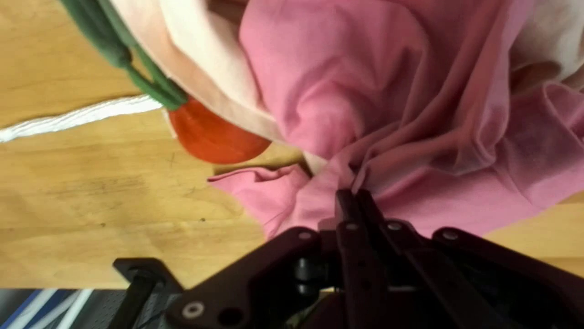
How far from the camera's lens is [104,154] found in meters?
0.336

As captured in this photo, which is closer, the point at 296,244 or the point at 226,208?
the point at 296,244

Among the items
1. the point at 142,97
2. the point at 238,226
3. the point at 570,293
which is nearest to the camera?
the point at 570,293

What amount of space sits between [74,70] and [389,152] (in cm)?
26.6

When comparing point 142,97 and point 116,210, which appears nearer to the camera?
point 142,97

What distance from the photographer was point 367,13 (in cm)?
16.7

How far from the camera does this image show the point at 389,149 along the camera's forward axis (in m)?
0.162

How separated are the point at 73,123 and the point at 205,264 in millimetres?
234

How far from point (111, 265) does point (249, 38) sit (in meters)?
0.448

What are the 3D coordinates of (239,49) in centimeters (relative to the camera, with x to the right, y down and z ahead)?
(-2.8, -6.1, 17.3)

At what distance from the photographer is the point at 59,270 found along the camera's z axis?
1.685ft

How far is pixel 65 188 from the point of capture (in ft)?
1.246

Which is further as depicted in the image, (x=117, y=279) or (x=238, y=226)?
(x=117, y=279)

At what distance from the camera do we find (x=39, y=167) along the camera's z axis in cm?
36.2

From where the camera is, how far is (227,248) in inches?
16.24

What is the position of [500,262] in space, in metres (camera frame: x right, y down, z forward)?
(0.065, 0.030, 0.105)

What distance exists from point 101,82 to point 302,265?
10.04 inches

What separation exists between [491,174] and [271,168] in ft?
0.627

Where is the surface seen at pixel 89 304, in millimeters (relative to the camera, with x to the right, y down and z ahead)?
(-693, 466, 1137)

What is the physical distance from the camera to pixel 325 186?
0.594 ft

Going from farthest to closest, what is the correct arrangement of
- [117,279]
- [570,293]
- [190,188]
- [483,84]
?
1. [117,279]
2. [190,188]
3. [483,84]
4. [570,293]

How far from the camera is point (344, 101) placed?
17.5cm

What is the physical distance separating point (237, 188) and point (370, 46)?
20.1cm
